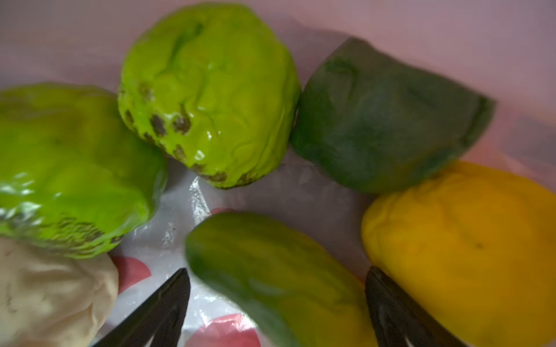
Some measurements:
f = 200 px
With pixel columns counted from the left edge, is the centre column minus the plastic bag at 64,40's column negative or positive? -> positive
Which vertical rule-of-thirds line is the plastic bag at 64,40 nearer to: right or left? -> left
